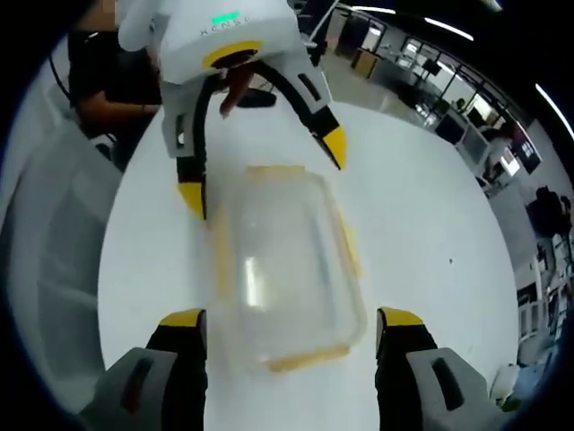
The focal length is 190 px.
- Tell which is farther away: the point at column 164, row 247 or the point at column 381, row 81.
A. the point at column 164, row 247
B. the point at column 381, row 81
- B.
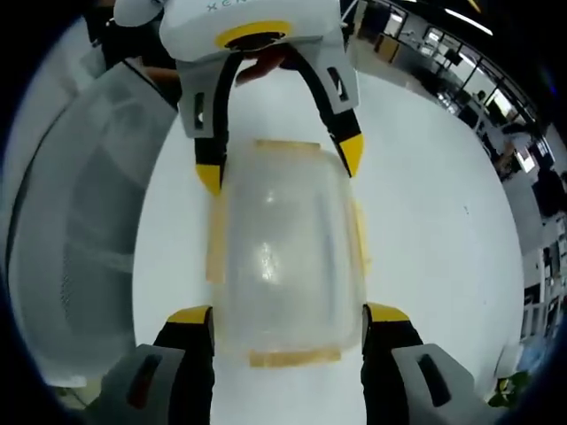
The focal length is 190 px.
- Tell which is farther away: the point at column 330, row 369 or the point at column 146, row 111.
A. the point at column 146, row 111
B. the point at column 330, row 369
- A.
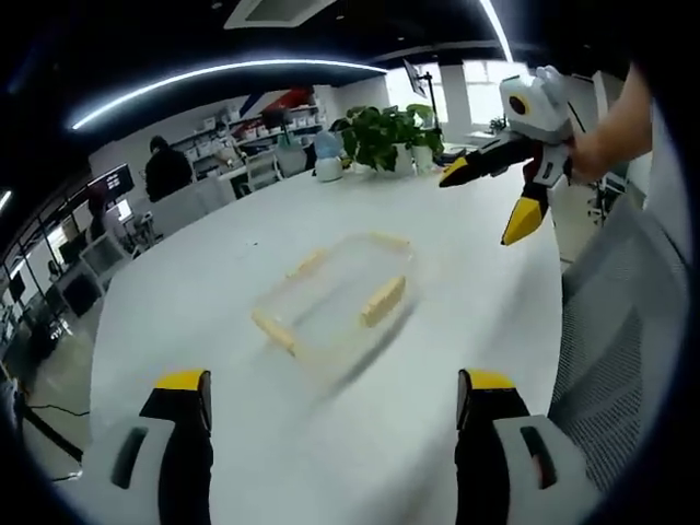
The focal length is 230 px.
- Tell which is farther away: the point at column 329, row 79 or the white table at column 219, row 273.
A. the white table at column 219, row 273
B. the point at column 329, row 79
- B.
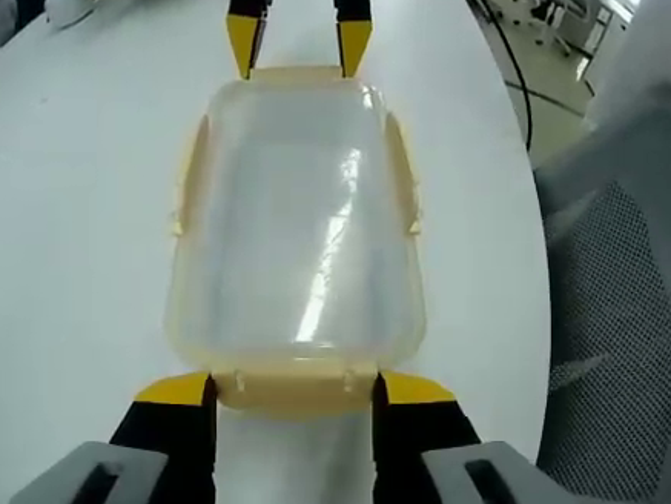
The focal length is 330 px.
- Tell which is farther away: the point at column 260, row 386 or the container at column 294, row 235.
A. the container at column 294, row 235
B. the point at column 260, row 386
- A.
